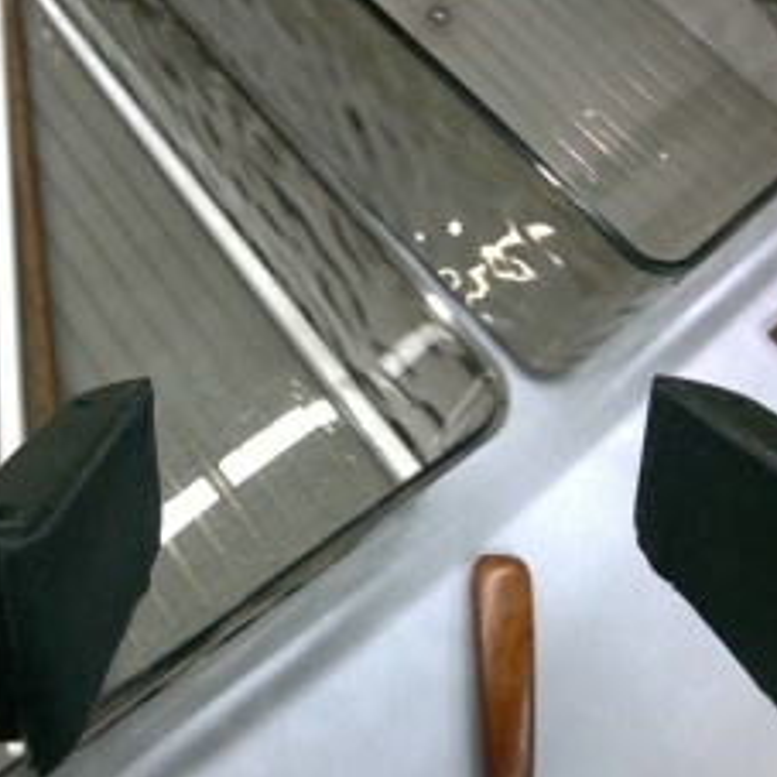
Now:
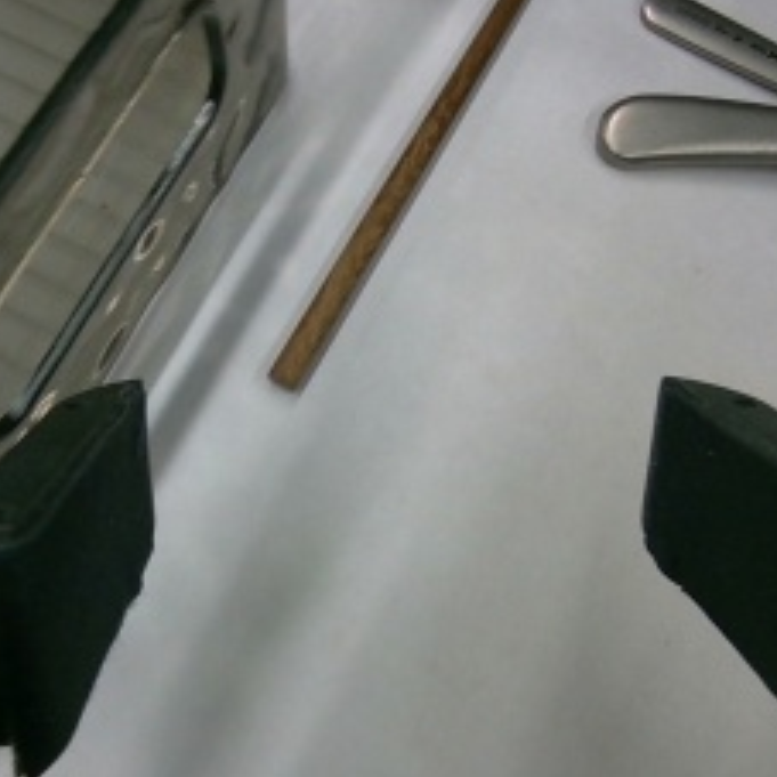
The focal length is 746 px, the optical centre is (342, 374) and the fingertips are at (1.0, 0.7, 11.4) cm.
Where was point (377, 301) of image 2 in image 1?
out of view
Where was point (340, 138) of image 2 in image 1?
out of view
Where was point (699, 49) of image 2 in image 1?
out of view
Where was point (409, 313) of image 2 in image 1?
out of view
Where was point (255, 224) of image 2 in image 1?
[774, 234]
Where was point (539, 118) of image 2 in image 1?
out of view
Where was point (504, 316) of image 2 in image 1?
out of view
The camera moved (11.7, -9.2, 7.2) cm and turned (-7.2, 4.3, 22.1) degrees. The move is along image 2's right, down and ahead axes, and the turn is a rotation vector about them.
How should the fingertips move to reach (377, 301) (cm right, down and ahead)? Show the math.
Match in image 1: out of view, so can't triangulate
Depth by eye ≈ 17.7 cm
Right of the camera = (x − centre x) × depth ÷ focal length = (377 − 342) × 17.7 ÷ 746 = 0.8 cm
Down from the camera = (y − centre y) × depth ÷ focal length = (301 − 374) × 17.7 ÷ 746 = -1.7 cm
Offset = (right, down, depth) − fingertips = (0.8, -1.7, 17.7) − (1.0, 0.7, 11.4) = (-0.2, -2.4, 6.3) cm
Between the fingers? no
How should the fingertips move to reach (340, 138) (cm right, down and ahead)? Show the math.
Match in image 1: out of view, so can't triangulate
Depth by eye ≈ 18.7 cm
Right of the camera = (x − centre x) × depth ÷ focal length = (340 − 342) × 18.7 ÷ 746 = -0.1 cm
Down from the camera = (y − centre y) × depth ÷ focal length = (138 − 374) × 18.7 ÷ 746 = -5.9 cm
Offset = (right, down, depth) − fingertips = (-0.1, -5.9, 18.7) − (1.0, 0.7, 11.4) = (-1.1, -6.6, 7.3) cm
Between the fingers? no
